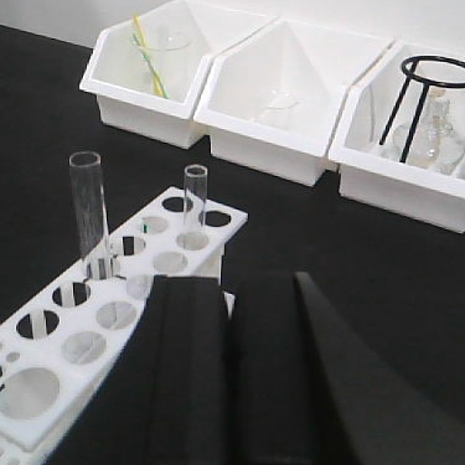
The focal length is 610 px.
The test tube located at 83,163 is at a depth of 36.0 cm.
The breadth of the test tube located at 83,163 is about 1.8 cm.
